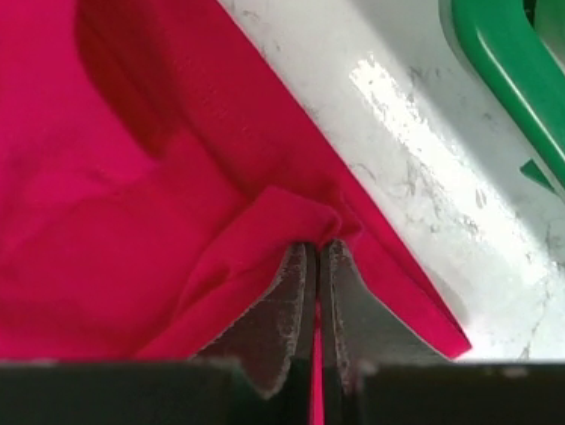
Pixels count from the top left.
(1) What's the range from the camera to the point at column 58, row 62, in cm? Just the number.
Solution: 15.5
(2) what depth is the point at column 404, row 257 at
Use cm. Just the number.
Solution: 17.3
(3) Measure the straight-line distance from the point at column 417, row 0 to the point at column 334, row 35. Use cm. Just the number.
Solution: 2.4
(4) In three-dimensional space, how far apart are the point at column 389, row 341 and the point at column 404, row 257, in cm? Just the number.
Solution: 9.1
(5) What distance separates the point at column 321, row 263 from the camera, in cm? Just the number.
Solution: 12.6
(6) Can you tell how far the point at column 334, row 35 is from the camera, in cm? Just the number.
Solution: 15.5
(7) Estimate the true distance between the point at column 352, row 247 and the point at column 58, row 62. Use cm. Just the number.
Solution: 9.3
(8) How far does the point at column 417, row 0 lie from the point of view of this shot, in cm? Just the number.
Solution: 15.2
